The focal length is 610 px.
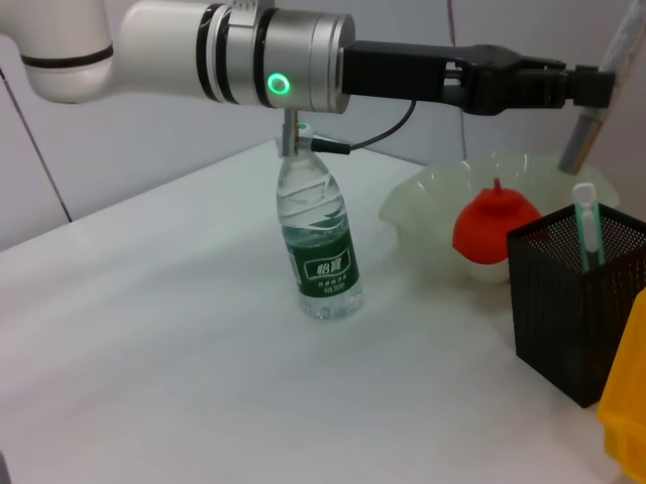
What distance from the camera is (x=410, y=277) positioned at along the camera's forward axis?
1.952 feet

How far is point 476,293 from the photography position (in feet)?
1.803

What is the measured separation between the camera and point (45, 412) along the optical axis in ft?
1.722

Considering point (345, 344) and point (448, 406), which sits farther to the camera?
point (345, 344)

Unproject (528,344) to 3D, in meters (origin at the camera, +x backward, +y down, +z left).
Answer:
(-0.447, 0.073, -0.144)

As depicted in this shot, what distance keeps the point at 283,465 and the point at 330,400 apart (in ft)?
0.211

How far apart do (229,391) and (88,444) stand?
0.114 meters

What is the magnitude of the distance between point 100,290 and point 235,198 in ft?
0.786

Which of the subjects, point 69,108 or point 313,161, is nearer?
point 313,161

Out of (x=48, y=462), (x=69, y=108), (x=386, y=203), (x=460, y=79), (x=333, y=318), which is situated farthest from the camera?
(x=69, y=108)

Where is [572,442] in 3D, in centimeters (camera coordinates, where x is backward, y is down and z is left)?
(-39.2, 12.6, -15.4)

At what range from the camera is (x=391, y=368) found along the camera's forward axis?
0.486 m

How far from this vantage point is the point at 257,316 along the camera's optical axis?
58.9 cm

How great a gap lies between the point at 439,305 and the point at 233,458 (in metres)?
0.223

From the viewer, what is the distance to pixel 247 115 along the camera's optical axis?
101.6 centimetres

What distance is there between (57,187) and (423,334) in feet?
2.045

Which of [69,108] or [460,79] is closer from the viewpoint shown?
[460,79]

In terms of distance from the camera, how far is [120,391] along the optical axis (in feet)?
1.739

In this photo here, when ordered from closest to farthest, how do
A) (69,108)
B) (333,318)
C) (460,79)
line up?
(460,79), (333,318), (69,108)

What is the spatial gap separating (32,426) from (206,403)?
0.495 feet

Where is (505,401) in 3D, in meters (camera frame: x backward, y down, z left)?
(-0.432, 0.111, -0.123)

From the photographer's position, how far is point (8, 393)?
55.9cm

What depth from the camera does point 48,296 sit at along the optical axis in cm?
70.9
